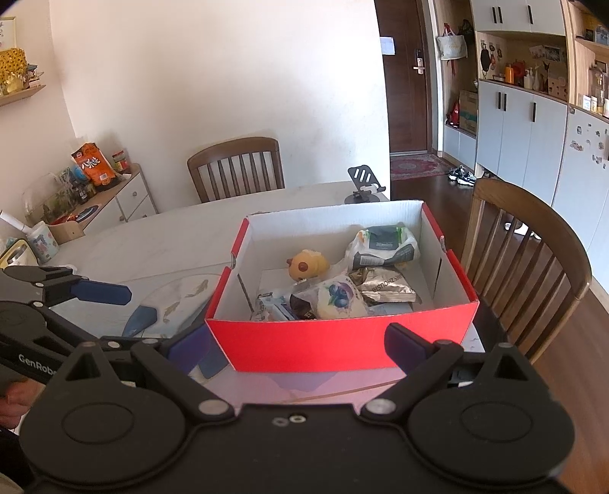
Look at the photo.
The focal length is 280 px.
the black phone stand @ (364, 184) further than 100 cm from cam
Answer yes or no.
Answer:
No.
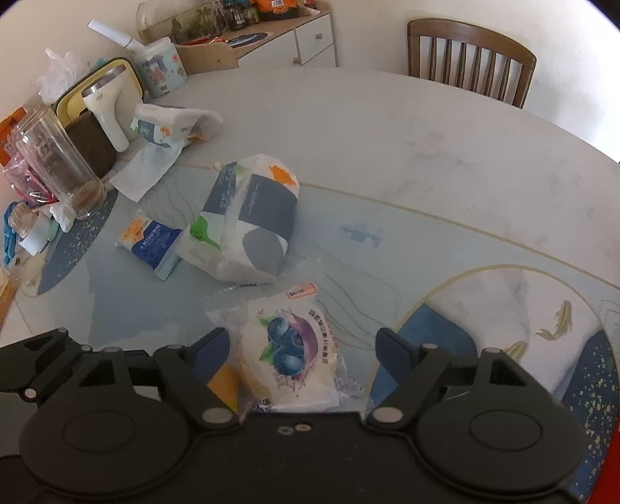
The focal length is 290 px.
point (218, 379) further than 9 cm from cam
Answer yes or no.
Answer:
Yes.
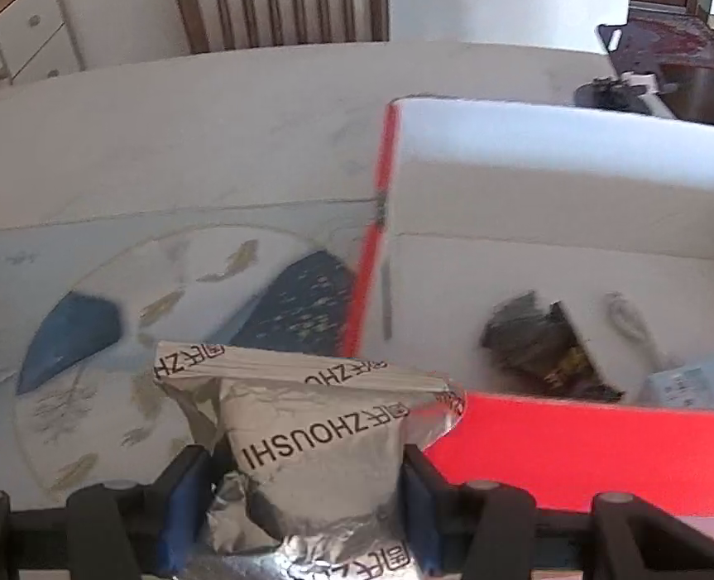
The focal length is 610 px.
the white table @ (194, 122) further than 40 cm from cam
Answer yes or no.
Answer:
Yes.
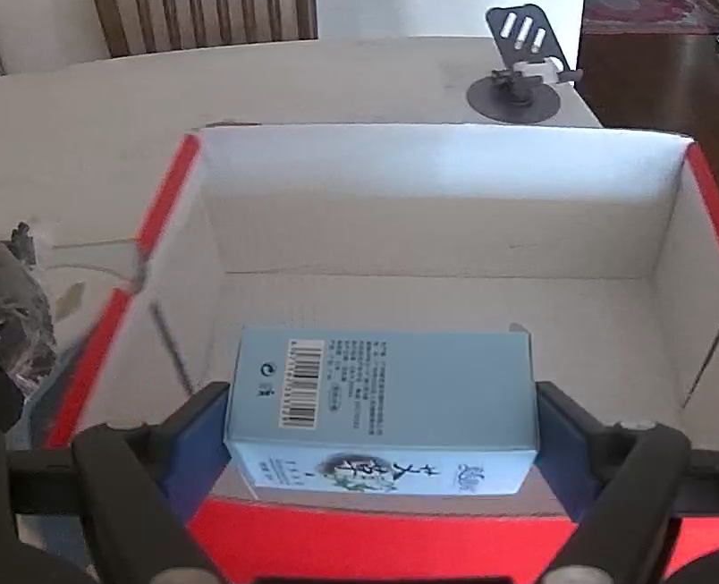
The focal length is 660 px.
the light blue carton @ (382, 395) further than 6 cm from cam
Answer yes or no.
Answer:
Yes.
